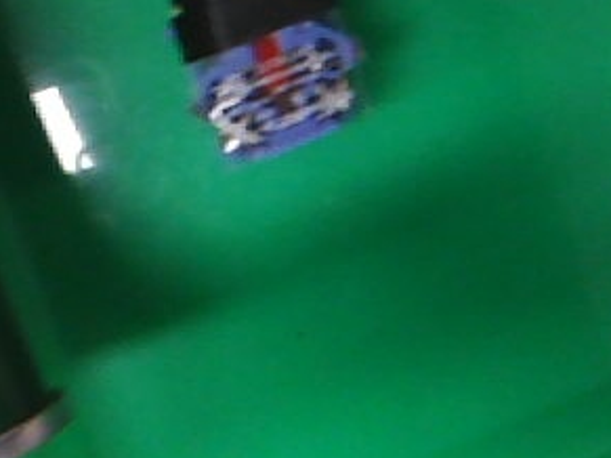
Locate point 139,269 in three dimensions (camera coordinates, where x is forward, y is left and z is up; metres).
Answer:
(0.245, 0.040, -0.010)

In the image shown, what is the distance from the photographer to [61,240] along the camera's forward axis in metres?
0.243

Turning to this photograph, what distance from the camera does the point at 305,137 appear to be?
0.740 ft

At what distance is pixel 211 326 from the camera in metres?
0.249

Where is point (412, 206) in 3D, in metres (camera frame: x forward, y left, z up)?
(0.251, -0.026, 0.005)

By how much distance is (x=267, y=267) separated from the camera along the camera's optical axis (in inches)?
9.78

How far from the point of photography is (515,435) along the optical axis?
0.260m

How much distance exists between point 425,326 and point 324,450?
40 mm

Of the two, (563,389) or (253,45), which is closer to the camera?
(253,45)

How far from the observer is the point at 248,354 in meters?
0.251

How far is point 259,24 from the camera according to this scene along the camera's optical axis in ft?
0.711

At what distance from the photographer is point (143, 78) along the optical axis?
240mm

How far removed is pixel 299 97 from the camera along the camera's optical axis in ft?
0.724

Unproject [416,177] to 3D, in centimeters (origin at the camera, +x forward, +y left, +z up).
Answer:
(25.1, -2.7, 1.2)

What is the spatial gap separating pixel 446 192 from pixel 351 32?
0.146 ft

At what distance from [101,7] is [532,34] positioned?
10.2 cm

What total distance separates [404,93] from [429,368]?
0.224ft

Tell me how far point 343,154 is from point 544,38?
0.185 ft

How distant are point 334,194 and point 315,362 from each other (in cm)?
4.2

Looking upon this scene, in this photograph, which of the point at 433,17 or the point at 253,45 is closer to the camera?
the point at 253,45

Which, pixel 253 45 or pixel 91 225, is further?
pixel 91 225
